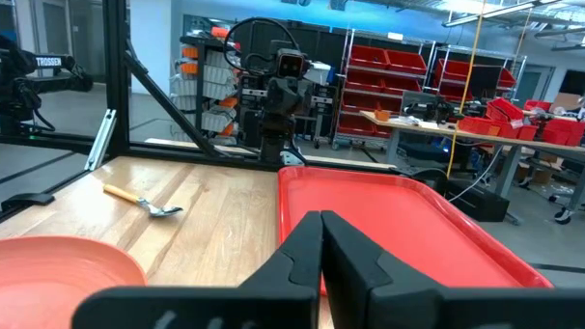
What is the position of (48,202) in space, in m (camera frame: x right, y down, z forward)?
(-0.374, 0.058, 0.468)

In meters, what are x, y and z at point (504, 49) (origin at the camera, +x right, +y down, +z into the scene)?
(3.415, -1.852, 5.066)

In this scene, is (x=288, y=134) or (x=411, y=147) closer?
(x=288, y=134)

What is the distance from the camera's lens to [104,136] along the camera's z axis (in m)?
0.65

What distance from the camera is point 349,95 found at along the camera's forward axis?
4406mm

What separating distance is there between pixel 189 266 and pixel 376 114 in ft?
8.75

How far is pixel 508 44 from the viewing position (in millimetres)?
5049

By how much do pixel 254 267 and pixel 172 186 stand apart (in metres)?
0.28

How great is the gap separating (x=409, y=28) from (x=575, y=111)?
255.1cm

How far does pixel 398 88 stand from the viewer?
4372 mm

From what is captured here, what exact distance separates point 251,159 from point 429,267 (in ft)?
1.52

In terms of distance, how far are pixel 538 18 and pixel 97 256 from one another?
6429mm

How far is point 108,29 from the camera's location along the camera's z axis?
2.085 ft

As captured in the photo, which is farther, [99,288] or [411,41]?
[411,41]

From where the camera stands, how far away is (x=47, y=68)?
71.9cm

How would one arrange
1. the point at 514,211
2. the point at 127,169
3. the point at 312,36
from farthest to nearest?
the point at 312,36 → the point at 514,211 → the point at 127,169

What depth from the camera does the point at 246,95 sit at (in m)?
0.56

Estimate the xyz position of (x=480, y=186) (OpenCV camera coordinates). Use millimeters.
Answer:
(1833, 217, 3051)

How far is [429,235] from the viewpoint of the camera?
1.740 ft

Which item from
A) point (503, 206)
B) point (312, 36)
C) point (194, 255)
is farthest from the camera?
point (312, 36)

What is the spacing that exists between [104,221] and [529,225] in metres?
3.44

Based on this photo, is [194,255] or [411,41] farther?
[411,41]

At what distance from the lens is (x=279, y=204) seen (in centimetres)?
52.5
